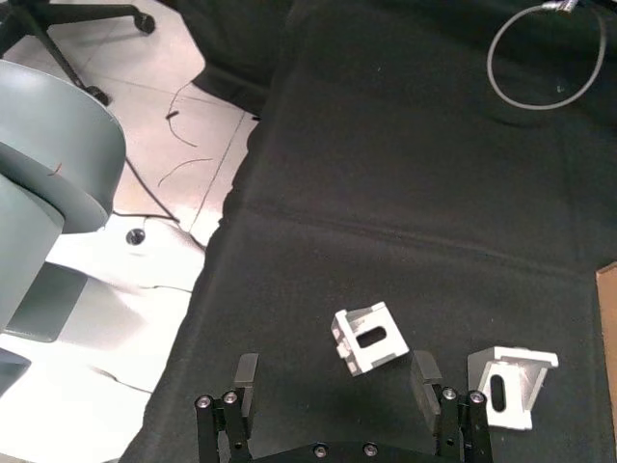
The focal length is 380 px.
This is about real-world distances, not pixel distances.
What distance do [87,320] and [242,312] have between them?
0.400 meters

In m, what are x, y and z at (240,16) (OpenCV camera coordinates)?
(-0.183, -0.587, 1.027)

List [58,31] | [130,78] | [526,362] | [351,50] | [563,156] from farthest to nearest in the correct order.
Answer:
[58,31] > [130,78] > [351,50] > [563,156] > [526,362]

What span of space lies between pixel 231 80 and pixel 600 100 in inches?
45.58

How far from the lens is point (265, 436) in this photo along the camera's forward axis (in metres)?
0.221

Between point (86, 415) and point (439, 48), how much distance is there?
0.677 meters

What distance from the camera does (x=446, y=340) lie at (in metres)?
0.247

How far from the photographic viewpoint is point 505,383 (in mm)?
231

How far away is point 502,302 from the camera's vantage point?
259 mm

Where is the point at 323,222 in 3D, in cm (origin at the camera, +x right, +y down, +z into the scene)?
(1.1, -0.7, 28.0)

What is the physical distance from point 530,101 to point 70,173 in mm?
382

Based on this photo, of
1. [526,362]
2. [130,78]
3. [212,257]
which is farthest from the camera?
[130,78]

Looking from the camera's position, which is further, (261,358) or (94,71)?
(94,71)

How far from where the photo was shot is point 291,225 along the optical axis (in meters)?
0.278

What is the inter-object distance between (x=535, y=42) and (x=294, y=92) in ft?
0.795

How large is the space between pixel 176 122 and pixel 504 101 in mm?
1133

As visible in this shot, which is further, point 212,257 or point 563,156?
point 563,156

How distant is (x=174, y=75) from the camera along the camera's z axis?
4.393ft

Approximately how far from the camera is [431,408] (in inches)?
5.26

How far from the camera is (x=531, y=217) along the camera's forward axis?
28.7 cm

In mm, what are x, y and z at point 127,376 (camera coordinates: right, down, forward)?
(-273, 219, 570)

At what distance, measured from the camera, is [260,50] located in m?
1.119

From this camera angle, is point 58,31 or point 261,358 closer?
point 261,358
